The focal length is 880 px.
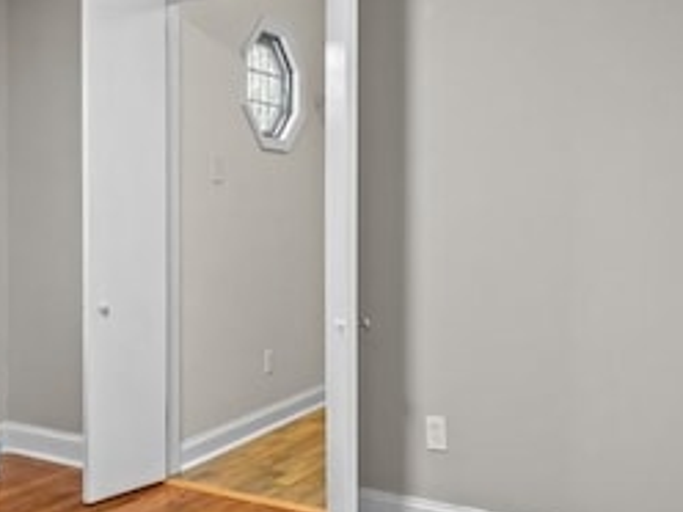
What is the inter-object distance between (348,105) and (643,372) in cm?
130

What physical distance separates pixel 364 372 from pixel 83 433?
132 centimetres

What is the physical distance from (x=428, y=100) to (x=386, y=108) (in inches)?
6.6

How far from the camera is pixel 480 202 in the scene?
127 inches

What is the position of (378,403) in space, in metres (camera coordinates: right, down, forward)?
(0.13, 0.56, 3.42)

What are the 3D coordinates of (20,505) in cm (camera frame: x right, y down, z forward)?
(-132, 102, 352)

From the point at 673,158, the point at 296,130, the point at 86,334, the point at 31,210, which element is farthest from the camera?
the point at 296,130

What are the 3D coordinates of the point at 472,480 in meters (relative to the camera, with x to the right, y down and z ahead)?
(0.45, 0.80, 3.28)

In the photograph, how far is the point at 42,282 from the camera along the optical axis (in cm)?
417

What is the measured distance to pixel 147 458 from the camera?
150 inches

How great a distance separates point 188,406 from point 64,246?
3.18ft

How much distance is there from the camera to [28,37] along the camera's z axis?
13.6ft

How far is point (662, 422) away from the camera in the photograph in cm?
299

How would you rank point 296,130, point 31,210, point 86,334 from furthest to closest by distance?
point 296,130, point 31,210, point 86,334

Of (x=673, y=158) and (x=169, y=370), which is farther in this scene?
(x=169, y=370)

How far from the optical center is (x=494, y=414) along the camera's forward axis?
323 cm

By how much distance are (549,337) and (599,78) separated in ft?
2.89

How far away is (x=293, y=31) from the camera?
5247 mm

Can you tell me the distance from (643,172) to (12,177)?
2.88 meters

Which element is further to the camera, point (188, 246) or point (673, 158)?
point (188, 246)

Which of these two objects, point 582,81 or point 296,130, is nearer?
point 582,81

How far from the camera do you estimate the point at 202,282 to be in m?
4.25

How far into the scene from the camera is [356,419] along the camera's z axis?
3.17m
